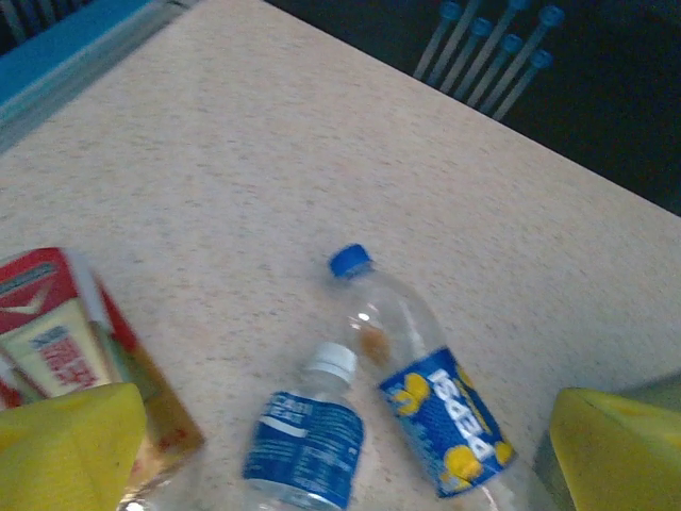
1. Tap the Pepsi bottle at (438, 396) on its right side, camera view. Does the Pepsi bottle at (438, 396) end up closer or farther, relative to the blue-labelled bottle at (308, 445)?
closer
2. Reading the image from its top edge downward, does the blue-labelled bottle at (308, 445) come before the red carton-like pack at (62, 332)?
no
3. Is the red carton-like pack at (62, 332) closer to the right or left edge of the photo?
left
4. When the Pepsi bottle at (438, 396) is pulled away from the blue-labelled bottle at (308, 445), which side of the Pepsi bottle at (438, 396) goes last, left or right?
left
